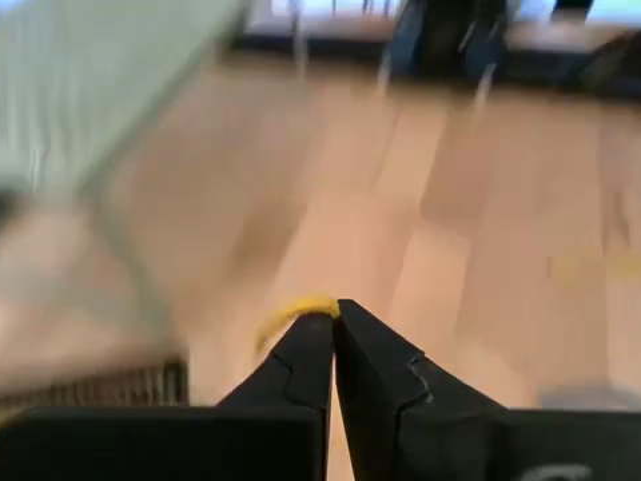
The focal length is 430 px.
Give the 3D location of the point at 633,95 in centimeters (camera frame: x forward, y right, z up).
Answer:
(44.5, 30.6, 14.2)

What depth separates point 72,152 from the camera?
21.6cm

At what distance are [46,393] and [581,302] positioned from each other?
0.356m

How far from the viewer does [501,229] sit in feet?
1.188

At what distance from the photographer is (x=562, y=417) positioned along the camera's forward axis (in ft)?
0.119

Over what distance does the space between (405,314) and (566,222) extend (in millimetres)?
160

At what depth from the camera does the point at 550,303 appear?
317 millimetres

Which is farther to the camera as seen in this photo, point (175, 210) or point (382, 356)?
point (175, 210)

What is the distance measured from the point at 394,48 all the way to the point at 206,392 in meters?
0.415

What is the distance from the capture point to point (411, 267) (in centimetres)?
34.3

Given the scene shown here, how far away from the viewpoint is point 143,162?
44.6cm

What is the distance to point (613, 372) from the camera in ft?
0.931

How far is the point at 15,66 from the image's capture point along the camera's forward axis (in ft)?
0.927

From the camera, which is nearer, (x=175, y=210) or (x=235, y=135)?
(x=175, y=210)

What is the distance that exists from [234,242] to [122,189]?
0.476 ft

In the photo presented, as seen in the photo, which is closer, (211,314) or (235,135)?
(211,314)

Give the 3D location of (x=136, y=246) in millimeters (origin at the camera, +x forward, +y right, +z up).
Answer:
(372, -163, -5)
